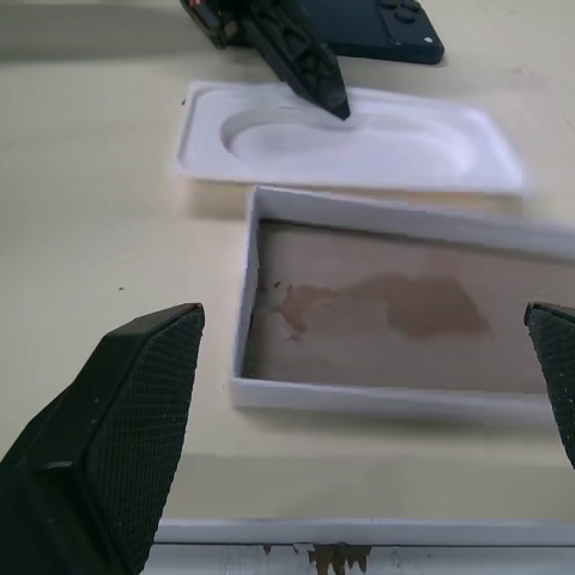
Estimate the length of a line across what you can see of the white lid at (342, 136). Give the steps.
Actual size ≈ 19.7 cm
Edges: (181, 129), (508, 144)
Size in the image = sqrt((508 - 181)^2 + (144 - 129)^2) = 327 px
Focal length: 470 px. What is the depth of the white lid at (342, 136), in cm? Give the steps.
Distance from the camera = focal length * actual size / size in the image = 470 * 19.7 / 327 = 28.3 cm
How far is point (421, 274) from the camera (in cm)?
22.2
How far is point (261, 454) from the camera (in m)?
0.159
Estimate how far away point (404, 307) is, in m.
0.209
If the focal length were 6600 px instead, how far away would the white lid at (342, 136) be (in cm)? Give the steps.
Distance from the camera = focal length * actual size / size in the image = 6600 * 19.7 / 327 = 397.6 cm
